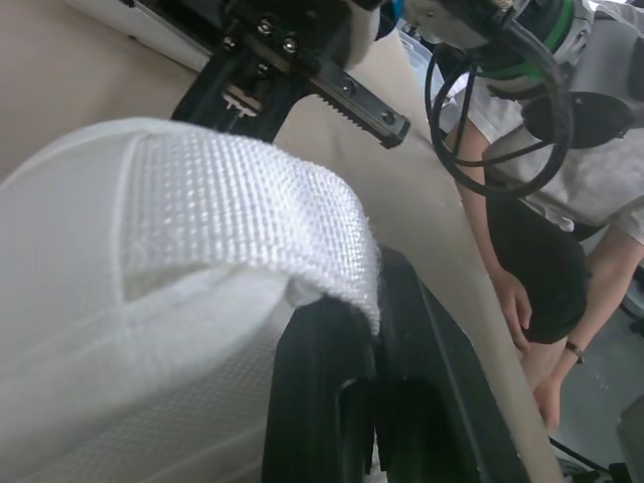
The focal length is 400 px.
Range to pixel <168, 167> in centimetres? 6.4 centimetres
So how far is pixel <37, 282> from pixel <403, 344> in centimetres? 6.5 centimetres
Report the depth value at pixel <426, 215>. Measure in centimetres. 28.0 centimetres
What distance is pixel <37, 282> from the camera at in centimetres? 7.1 centimetres
